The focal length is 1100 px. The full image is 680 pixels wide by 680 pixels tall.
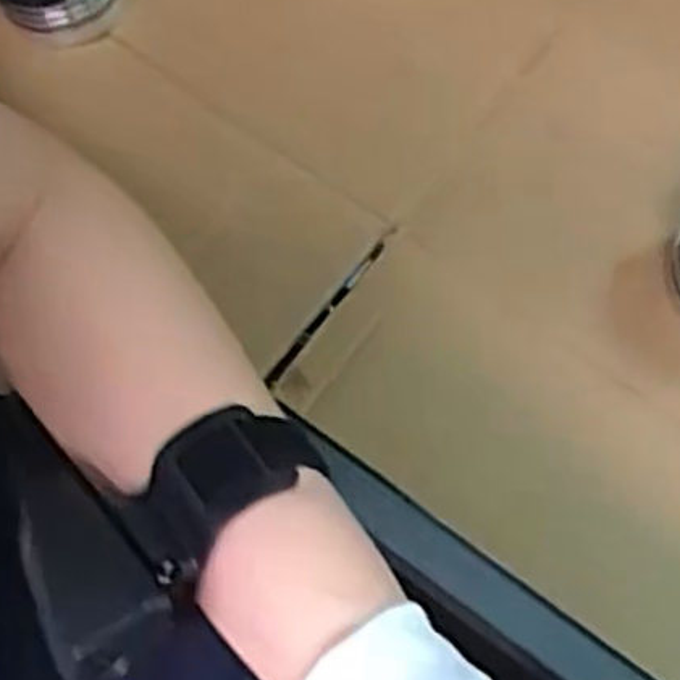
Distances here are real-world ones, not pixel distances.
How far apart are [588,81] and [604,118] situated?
3.7cm

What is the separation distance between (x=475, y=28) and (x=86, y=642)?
643mm

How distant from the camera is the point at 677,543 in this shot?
696 millimetres

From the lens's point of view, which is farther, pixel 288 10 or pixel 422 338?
pixel 288 10

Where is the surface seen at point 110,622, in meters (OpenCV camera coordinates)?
(-0.064, 0.079, 0.309)

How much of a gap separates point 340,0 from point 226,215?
0.213 meters

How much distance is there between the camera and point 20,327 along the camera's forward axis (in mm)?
382

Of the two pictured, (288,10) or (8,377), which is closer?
(8,377)

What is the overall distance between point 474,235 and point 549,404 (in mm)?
129

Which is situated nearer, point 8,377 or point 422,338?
point 8,377

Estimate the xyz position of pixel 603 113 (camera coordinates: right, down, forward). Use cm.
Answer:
(18.7, -16.0, 77.3)

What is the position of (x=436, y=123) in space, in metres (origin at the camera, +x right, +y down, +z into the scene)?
(0.070, -0.154, 0.786)

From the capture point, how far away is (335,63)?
825mm

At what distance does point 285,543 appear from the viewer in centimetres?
32.1

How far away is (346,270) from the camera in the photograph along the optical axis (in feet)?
2.480

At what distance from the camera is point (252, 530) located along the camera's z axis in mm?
326

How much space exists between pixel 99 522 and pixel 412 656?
0.110 meters

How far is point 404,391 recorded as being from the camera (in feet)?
2.470

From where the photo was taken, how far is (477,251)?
76.0 cm

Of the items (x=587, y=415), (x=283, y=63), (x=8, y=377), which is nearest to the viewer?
(x=8, y=377)

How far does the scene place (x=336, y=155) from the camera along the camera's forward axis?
78.1cm

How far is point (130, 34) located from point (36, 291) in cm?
51.3

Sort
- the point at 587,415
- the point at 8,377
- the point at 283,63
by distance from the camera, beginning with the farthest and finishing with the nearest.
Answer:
the point at 283,63
the point at 587,415
the point at 8,377
